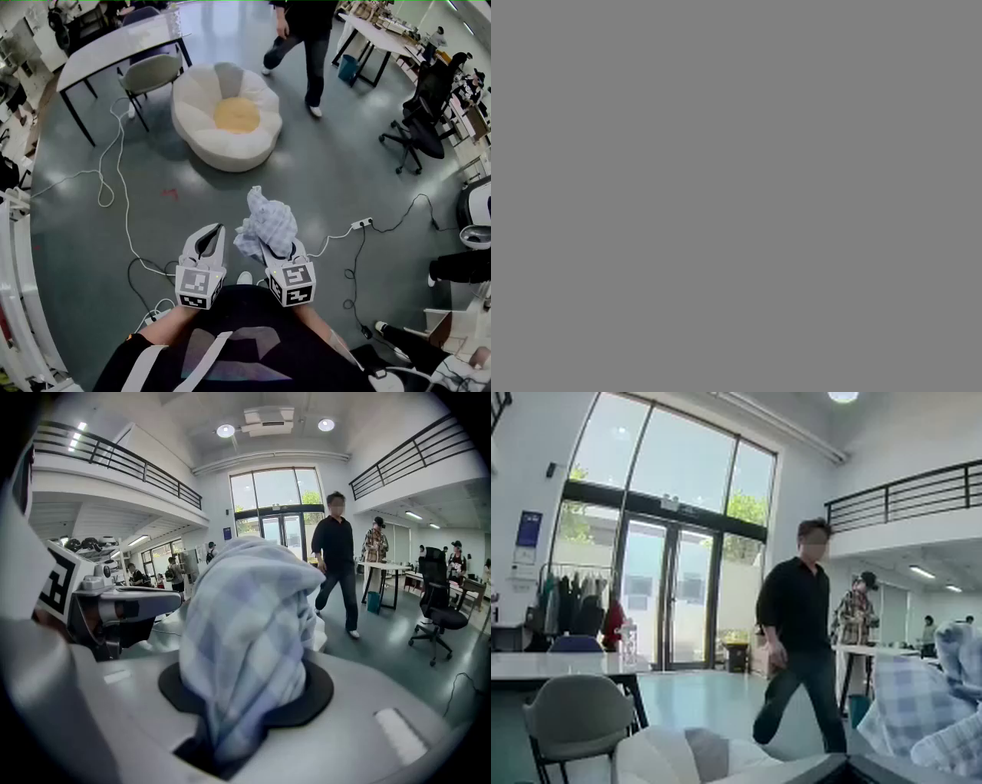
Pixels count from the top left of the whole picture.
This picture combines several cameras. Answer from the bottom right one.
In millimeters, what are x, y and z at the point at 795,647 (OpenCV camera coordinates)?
(350, 369, 1576)

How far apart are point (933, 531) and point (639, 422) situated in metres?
4.819

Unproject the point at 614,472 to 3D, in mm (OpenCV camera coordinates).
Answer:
(-1859, -1688, 3989)

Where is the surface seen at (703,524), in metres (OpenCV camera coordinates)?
(-0.554, -1.025, 4.516)

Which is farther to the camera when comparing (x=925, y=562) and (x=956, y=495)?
(x=925, y=562)

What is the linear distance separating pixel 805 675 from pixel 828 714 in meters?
0.295

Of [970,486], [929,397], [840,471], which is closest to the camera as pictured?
[970,486]

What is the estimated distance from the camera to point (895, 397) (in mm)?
3991

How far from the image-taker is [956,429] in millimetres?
2901

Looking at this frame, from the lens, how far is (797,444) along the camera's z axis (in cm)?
501.8

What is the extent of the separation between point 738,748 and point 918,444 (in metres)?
4.990

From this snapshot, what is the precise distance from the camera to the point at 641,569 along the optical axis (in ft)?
13.599

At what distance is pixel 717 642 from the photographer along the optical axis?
4.537m

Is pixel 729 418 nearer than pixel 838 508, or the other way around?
pixel 729 418

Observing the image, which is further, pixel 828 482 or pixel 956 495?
pixel 828 482

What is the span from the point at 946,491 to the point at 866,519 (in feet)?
5.101

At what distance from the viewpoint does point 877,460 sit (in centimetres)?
429.3

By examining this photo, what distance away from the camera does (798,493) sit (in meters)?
5.045

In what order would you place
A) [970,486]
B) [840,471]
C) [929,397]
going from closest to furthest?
[970,486]
[929,397]
[840,471]

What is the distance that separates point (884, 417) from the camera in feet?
13.881

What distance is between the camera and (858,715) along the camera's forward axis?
1.918m

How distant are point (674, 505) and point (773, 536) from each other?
5.672 feet

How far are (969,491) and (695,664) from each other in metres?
4.977
